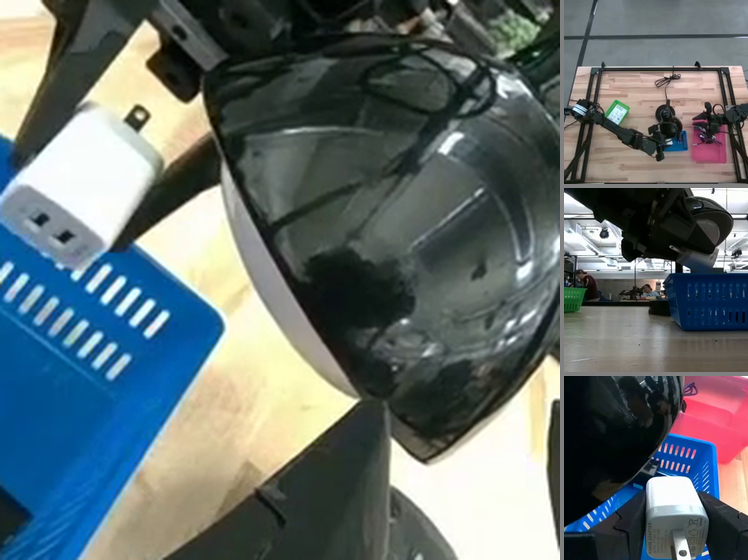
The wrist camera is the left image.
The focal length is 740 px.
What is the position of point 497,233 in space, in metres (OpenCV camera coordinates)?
(0.054, -0.012, 0.177)

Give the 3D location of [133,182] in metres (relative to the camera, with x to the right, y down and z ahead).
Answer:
(-0.044, -0.030, 0.241)

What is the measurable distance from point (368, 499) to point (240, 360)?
0.319 meters

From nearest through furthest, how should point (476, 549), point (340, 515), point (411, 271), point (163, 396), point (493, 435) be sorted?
point (340, 515), point (411, 271), point (163, 396), point (476, 549), point (493, 435)

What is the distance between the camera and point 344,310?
17.7cm

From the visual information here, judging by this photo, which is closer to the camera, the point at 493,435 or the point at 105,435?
the point at 105,435

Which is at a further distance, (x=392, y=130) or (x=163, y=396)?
(x=163, y=396)

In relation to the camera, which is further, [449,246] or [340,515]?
[449,246]

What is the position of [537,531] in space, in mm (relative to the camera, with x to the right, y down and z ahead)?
(171, 167, 465)

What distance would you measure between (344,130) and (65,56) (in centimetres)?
10.9

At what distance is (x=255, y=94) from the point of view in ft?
0.618

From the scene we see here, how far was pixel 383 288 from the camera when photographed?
0.575 ft

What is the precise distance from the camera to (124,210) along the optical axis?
23.8 cm

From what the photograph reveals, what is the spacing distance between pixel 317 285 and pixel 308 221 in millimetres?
15

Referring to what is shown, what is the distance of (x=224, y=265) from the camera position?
17.71 inches

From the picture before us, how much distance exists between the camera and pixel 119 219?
23.6cm

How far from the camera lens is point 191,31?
26.9 centimetres

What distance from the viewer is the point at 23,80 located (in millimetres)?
444

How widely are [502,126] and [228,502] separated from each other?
8.38 inches

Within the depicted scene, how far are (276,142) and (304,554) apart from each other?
0.134 meters

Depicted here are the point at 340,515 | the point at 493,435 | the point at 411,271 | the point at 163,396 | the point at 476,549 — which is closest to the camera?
the point at 340,515

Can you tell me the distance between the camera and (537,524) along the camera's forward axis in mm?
470

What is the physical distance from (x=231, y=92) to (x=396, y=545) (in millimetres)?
221
